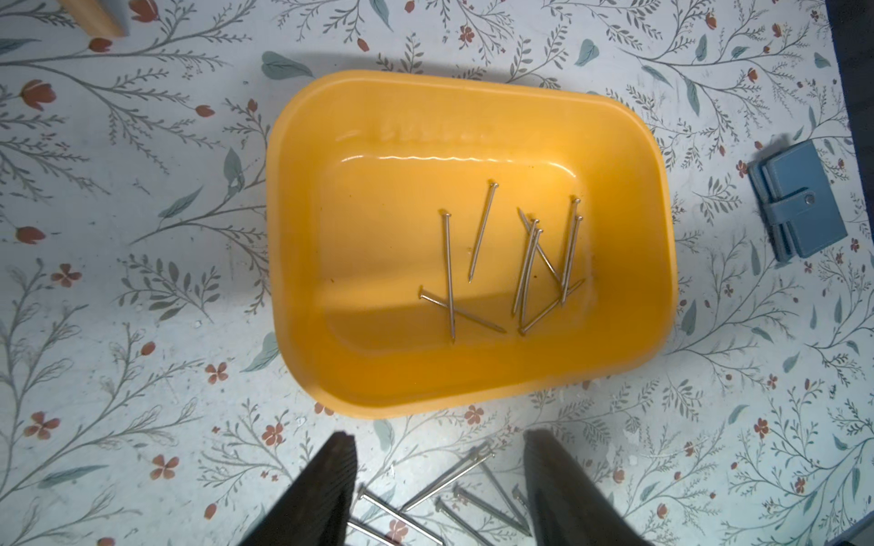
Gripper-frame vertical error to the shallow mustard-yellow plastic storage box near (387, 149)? Up: 0.06 m
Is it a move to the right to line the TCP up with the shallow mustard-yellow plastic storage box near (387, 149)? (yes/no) No
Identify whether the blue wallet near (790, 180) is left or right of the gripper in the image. Right
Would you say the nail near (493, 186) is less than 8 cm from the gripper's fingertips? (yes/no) No
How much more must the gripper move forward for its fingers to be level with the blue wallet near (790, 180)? Around 0.26 m
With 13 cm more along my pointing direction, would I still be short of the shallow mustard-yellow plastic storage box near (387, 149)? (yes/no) Yes
